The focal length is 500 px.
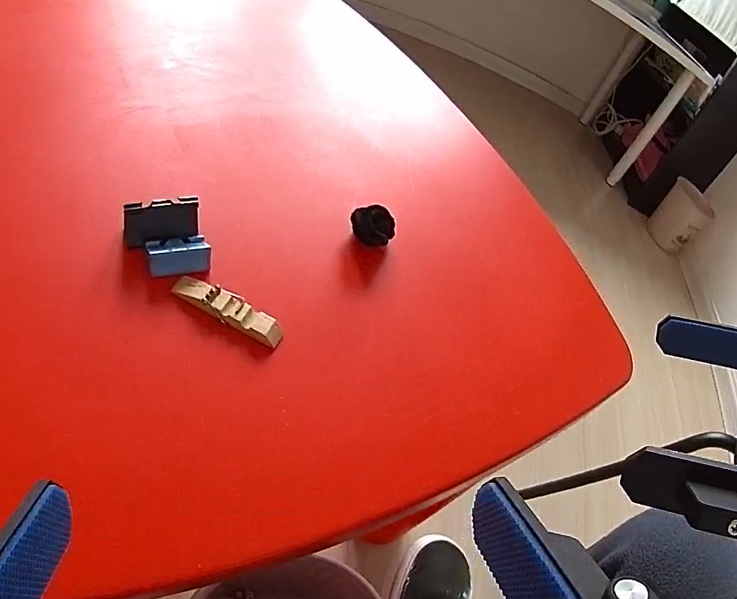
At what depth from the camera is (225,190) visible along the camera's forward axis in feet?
0.959

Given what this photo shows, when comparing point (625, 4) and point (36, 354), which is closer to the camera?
point (36, 354)

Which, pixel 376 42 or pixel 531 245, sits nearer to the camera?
pixel 531 245

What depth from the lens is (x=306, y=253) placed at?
0.282 m

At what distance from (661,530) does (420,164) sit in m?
0.314

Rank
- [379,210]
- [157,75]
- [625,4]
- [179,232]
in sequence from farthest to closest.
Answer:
[625,4]
[157,75]
[379,210]
[179,232]

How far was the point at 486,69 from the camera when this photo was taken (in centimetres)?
197.2

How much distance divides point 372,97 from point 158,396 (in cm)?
33.2

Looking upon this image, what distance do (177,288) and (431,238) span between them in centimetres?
16.9

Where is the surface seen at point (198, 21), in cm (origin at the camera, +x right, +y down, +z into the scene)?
(-15.7, -29.0, 43.4)

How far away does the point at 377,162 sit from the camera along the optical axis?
0.362m

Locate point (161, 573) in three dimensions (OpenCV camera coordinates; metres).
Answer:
(-0.076, 0.104, 0.157)

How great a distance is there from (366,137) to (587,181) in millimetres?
1539

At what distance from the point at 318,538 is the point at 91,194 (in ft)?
0.740

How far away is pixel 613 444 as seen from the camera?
3.157ft

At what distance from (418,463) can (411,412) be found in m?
0.027

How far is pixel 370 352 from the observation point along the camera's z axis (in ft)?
0.840

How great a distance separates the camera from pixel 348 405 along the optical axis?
0.233 m

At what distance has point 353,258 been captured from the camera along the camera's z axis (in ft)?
0.961

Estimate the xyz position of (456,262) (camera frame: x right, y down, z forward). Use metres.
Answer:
(0.058, -0.025, 0.324)

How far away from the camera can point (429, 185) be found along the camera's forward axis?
1.204 ft

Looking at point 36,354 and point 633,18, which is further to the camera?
point 633,18

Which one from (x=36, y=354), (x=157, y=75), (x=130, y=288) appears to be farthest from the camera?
(x=157, y=75)
